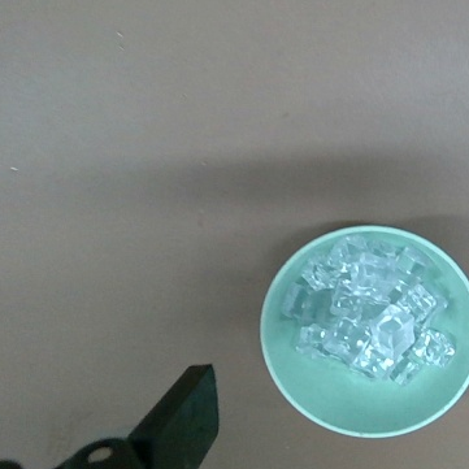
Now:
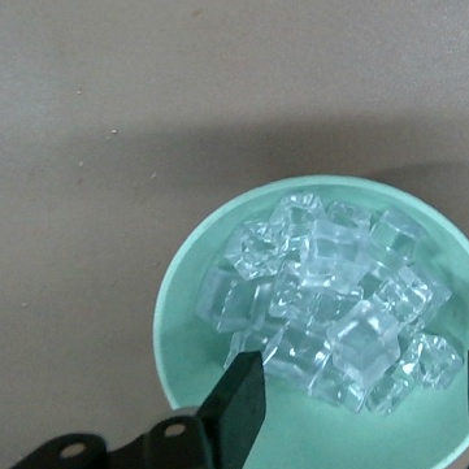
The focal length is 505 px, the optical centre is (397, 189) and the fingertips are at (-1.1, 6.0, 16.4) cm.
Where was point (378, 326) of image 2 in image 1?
[400, 322]
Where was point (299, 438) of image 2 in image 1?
[345, 397]
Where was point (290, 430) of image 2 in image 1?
[338, 392]
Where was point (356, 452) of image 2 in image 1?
[384, 407]
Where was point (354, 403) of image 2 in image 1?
[382, 374]
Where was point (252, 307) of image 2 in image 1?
[318, 309]
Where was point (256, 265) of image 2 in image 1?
[322, 281]
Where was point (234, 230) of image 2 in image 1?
[309, 258]
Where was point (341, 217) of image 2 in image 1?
[377, 251]
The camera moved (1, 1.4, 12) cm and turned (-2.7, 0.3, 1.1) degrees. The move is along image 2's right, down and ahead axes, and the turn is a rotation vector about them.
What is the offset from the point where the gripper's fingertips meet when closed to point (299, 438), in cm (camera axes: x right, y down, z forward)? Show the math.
Match in image 1: (345, 397)
Lens distortion: small
Corrected for the turn = (345, 397) rotated by (2.7, -0.3, -1.1) degrees = (347, 371)
Parallax in y = 371 - 438 = -67 px
Pixels from centre = 371 - 189 = 182 px
Depth = (focal length * move down - pixels from centre * move ahead) / parallax = (505 * 1.4 - 182 * 12) / (-67) = (707 - 2184) / (-67) = -1477 / (-67) = 22.0 cm
Right of the camera = (x - centre x) * depth / focal length = (299 - 397) * 22.0 / 505 = -4.3 cm
Down from the camera = (y - centre y) * depth / focal length = (438 - 189) * 22.0 / 505 = 10.8 cm
From the fingertips = (right, down, depth) - fingertips = (-4.3, 10.8, 22.0) - (-1.1, 6.0, 16.4) = (-3.2, 4.8, 5.6) cm
Between the fingers? no
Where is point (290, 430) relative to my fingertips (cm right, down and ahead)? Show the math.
Match in image 1: (338, 392)
Lens distortion: small
Corrected for the turn = (338, 392) rotated by (2.7, -0.3, -1.1) degrees = (340, 366)
Parallax in y = 366 - 430 = -64 px
Pixels from centre = 366 - 189 = 177 px
Depth = (focal length * move down - pixels from centre * move ahead) / parallax = (505 * 1.4 - 177 * 12) / (-64) = (707 - 2124) / (-64) = -1417 / (-64) = 22.1 cm
Right of the camera = (x - centre x) * depth / focal length = (290 - 397) * 22.1 / 505 = -4.7 cm
Down from the camera = (y - centre y) * depth / focal length = (430 - 189) * 22.1 / 505 = 10.5 cm
From the fingertips = (right, down, depth) - fingertips = (-4.7, 10.5, 22.1) - (-1.1, 6.0, 16.4) = (-3.6, 4.5, 5.7) cm
Between the fingers? no
